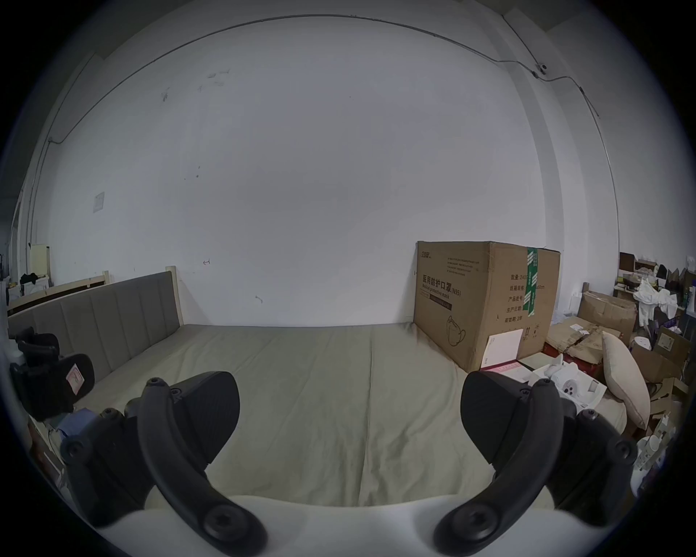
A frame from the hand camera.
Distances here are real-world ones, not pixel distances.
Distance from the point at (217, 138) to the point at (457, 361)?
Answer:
Close to 70.0 inches.
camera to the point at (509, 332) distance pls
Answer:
Roughly 24.6 inches.
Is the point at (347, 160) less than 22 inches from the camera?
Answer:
no
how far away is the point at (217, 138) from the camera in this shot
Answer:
36.4 inches from the camera.
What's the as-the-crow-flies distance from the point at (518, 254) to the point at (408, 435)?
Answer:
That's roughly 27.3 inches.
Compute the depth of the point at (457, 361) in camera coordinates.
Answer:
The camera is 28.7 inches from the point at (457, 361).
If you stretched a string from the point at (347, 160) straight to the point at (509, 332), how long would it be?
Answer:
Just about 45.7 inches.
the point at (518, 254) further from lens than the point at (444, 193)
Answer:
no
